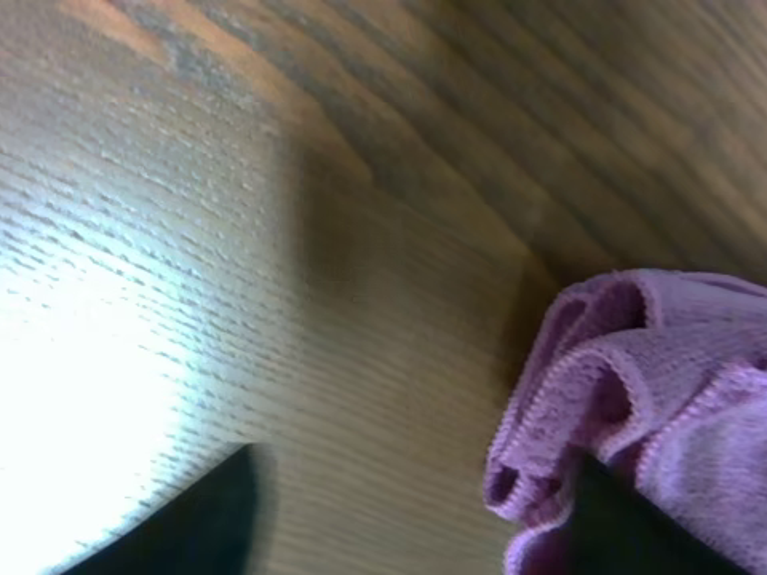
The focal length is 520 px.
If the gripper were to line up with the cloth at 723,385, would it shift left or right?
right
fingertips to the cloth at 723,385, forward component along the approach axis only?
about 3 cm
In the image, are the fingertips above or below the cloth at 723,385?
below
